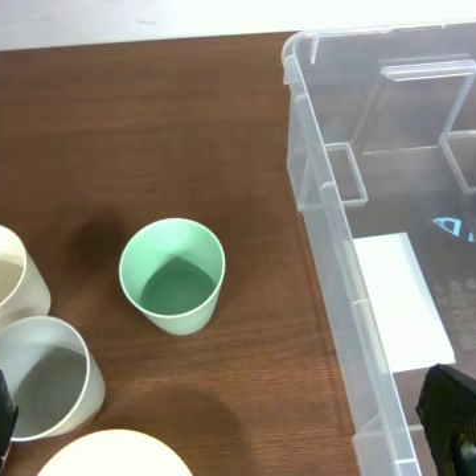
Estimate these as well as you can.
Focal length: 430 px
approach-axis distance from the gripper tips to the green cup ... 10.0 inches
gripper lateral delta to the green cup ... left by 1.6 inches
